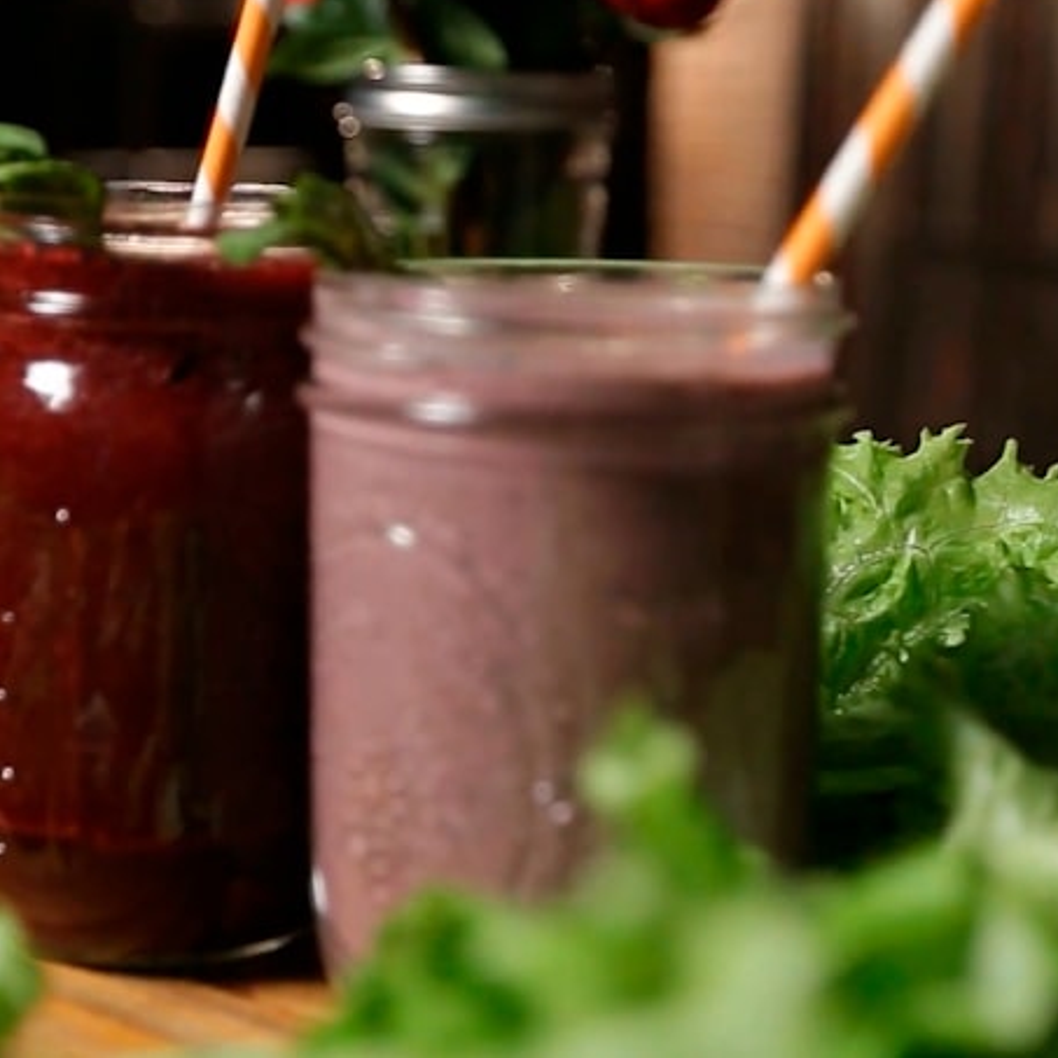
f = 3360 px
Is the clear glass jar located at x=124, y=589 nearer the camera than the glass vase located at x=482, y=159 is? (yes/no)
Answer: yes
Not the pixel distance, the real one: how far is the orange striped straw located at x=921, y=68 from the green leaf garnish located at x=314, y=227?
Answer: 10.0 centimeters
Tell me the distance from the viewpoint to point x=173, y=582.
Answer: 56.6 centimeters
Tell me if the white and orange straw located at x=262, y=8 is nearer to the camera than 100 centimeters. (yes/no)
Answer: yes
